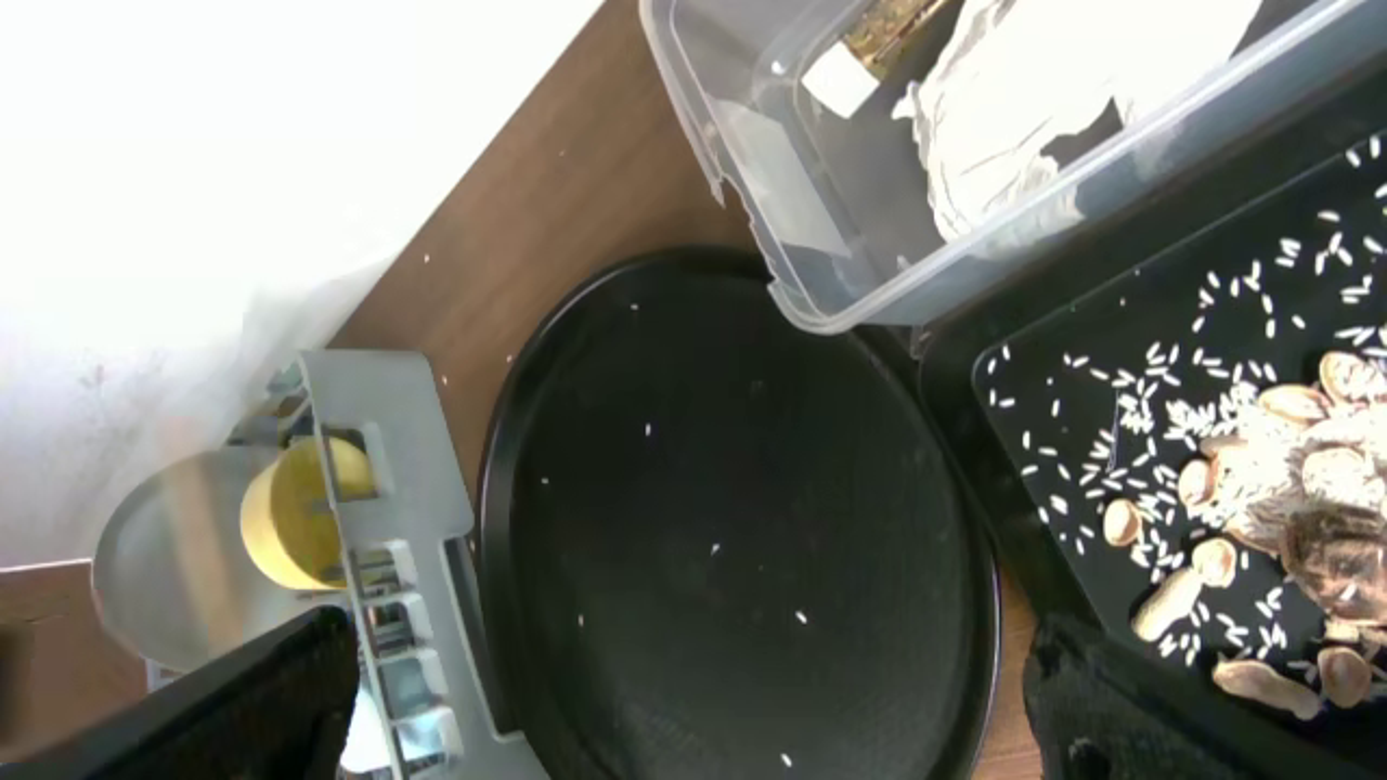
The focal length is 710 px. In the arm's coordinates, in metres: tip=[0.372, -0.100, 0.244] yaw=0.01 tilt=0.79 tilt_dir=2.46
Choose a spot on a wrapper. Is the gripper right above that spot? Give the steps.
Wrapper: at (889, 33)
Going straight down, the gripper lands at: (1057, 495)
Gap right in the image ≈ -0.058 m
Gap up in the image ≈ 0.203 m
Image right, in the arm's axes = (cos(yaw), sin(yaw)) = (cos(0.01), sin(0.01)) = (1.000, 0.010)
Image up, in the arm's axes = (-sin(yaw), cos(yaw)) = (-0.010, 1.000)
Move = gap right × image right + gap up × image up = -0.058 × (1.000, 0.010) + 0.203 × (-0.010, 1.000) = (-0.060, 0.202) m
New position = tip + move = (0.372, -0.100) + (-0.060, 0.202) = (0.312, 0.102) m
Distance to move = √((-0.060)² + 0.202²) = 0.211 m
Lined up (within 0.02 m)? 0.211 ≥ 0.02, so no
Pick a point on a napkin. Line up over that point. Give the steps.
Napkin: at (1041, 109)
Going straight down, the gripper lands at: (1057, 495)
Gap right in the image ≈ 0.001 m
Gap up in the image ≈ 0.154 m
Image right, in the arm's axes = (cos(yaw), sin(yaw)) = (cos(0.01), sin(0.01)) = (1.000, 0.010)
Image up, in the arm's axes = (-sin(yaw), cos(yaw)) = (-0.010, 1.000)
Move = gap right × image right + gap up × image up = 0.001 × (1.000, 0.010) + 0.154 × (-0.010, 1.000) = (-0.001, 0.154) m
New position = tip + move = (0.372, -0.100) + (-0.001, 0.154) = (0.371, 0.054) m
Distance to move = √((-0.001)² + 0.154²) = 0.154 m
Lined up before moving (within 0.02 m)? 0.154 ≥ 0.02, so no
